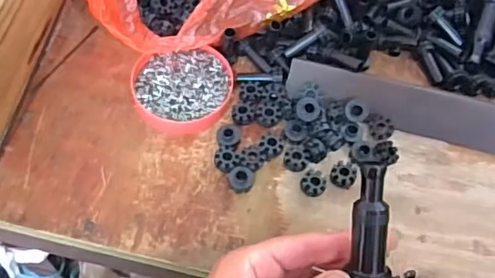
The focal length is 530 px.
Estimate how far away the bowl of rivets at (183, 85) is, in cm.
43.1
